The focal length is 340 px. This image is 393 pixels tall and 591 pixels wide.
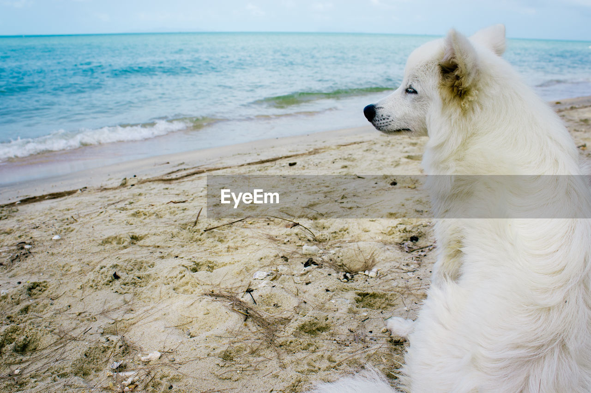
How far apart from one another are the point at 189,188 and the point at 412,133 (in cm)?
315

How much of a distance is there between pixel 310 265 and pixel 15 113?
10955mm

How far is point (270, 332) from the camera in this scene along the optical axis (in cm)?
216

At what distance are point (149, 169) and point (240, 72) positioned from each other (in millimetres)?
14419

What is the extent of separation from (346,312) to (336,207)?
5.38 ft

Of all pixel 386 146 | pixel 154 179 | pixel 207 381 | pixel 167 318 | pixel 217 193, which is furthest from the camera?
pixel 386 146

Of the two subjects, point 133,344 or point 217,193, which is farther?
point 217,193

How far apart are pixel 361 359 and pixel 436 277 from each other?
0.64 meters

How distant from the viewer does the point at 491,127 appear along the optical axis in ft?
5.74

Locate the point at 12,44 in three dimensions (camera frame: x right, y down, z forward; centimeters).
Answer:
(-4002, -2146, 4850)

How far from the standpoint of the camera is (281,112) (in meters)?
10.8

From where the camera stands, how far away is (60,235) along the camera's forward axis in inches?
136

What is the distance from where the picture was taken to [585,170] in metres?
1.81

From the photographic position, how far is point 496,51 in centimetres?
228

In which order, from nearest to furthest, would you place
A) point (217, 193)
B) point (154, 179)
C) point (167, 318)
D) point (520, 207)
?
point (520, 207) → point (167, 318) → point (217, 193) → point (154, 179)

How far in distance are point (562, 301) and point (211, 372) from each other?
5.52ft

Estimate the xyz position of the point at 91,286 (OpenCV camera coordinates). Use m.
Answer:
(-1.57, 0.69, 2.64)

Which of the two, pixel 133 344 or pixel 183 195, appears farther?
pixel 183 195

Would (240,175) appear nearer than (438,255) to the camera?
No

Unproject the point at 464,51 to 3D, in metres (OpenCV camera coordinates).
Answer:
(0.84, -0.72, 1.70)

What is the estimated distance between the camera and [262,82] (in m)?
15.6

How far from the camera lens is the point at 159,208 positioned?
3953 millimetres

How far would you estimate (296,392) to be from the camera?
177cm
